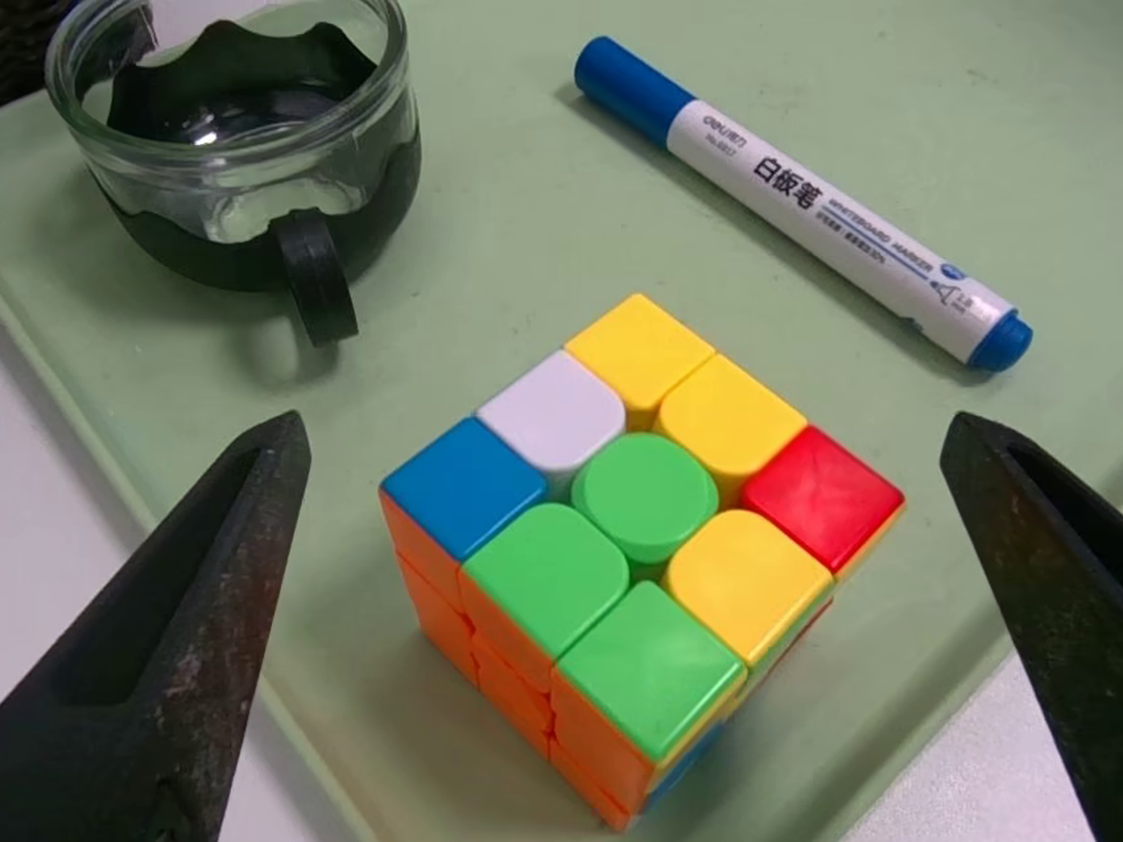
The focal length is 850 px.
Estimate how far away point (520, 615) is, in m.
0.112
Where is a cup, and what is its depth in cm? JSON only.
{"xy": [231, 93], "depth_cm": 22.1}
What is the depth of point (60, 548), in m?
0.182
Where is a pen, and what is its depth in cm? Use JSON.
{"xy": [958, 313], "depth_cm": 19.5}
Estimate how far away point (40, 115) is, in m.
0.232
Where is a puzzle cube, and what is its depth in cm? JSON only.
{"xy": [636, 521], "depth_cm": 12.0}
